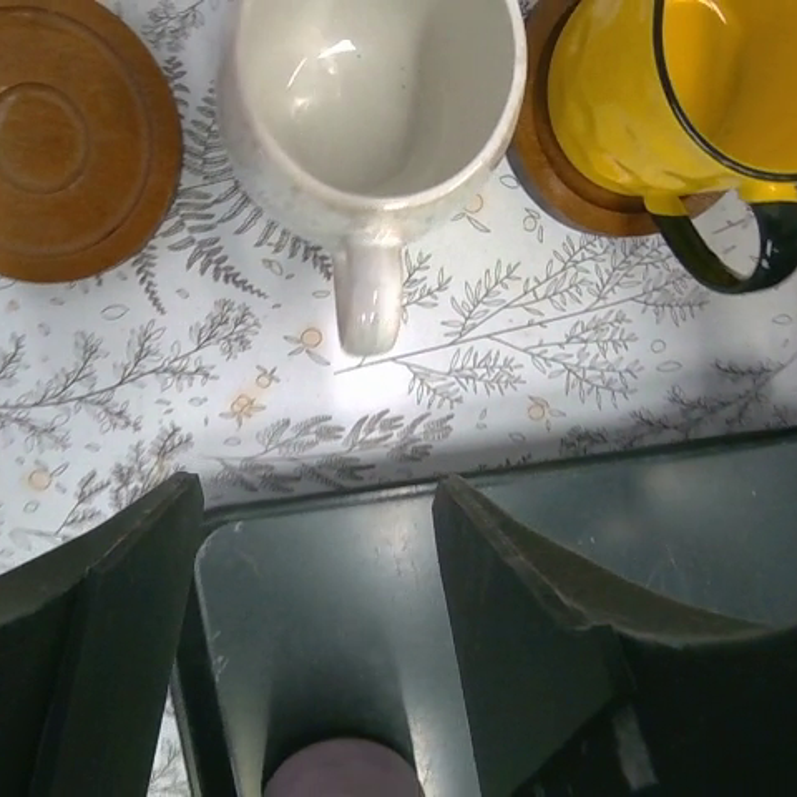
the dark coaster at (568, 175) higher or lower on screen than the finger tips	Higher.
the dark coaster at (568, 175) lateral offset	10.0 cm to the right.
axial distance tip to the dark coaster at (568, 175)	15.7 cm.
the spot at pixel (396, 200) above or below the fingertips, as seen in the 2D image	Above.
